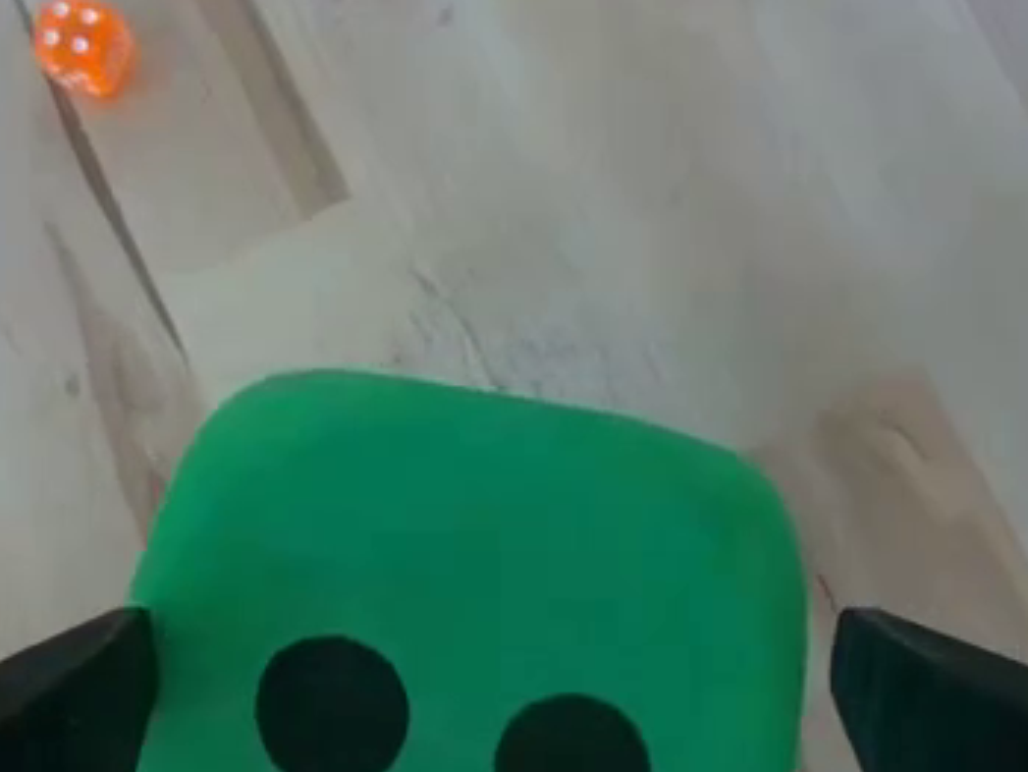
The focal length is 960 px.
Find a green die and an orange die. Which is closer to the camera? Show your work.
Green die: pixel (469, 587), depth ≈ 10.7 cm
Orange die: pixel (83, 36), depth ≈ 18.4 cm
Compare the depths: 10.7 < 18.4
Closer to the camera: green die
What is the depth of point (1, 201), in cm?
19.4
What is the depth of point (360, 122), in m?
0.194
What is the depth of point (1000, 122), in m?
0.192
